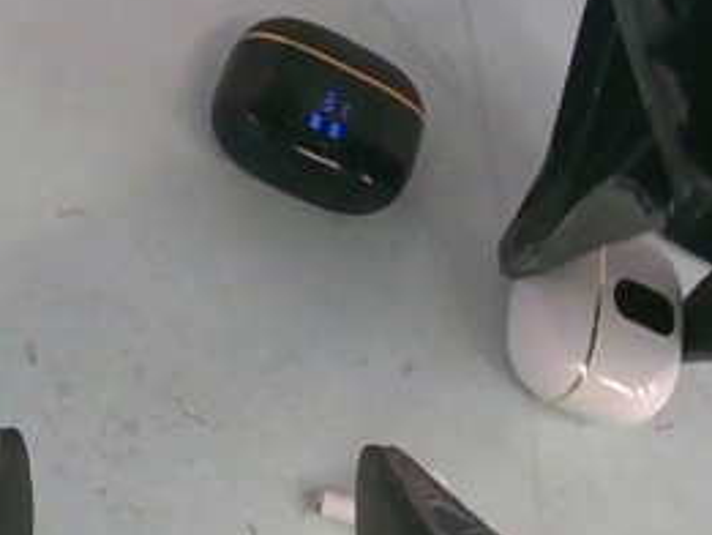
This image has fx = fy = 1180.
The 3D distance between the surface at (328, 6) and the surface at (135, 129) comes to 7.7cm.
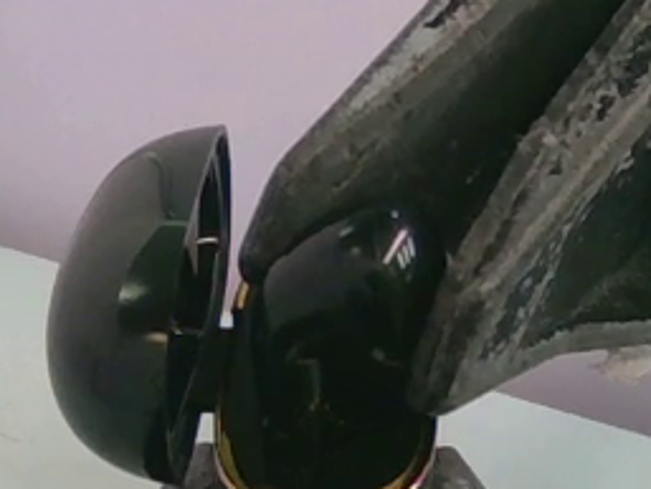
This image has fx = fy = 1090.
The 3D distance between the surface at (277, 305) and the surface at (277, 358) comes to 0.5cm.
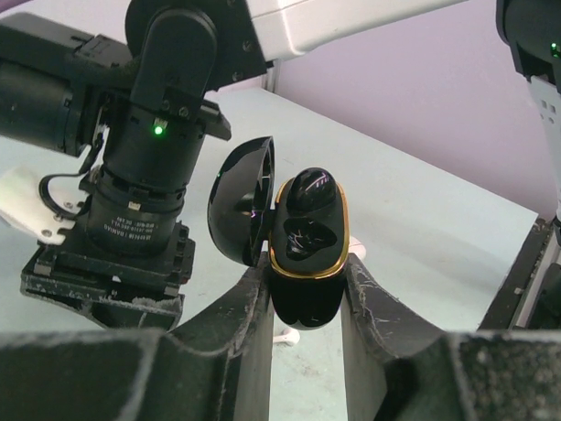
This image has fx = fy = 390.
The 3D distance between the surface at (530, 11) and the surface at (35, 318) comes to 46.9cm.
